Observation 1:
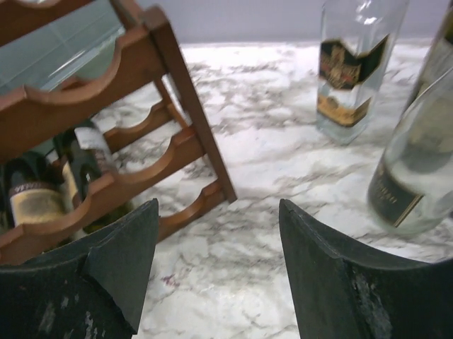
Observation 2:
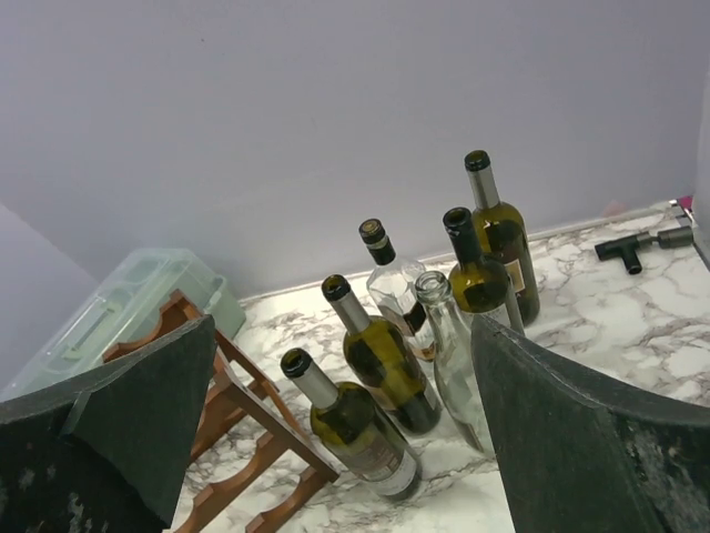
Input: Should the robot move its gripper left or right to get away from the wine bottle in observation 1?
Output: Right
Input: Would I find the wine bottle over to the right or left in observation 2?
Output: Right
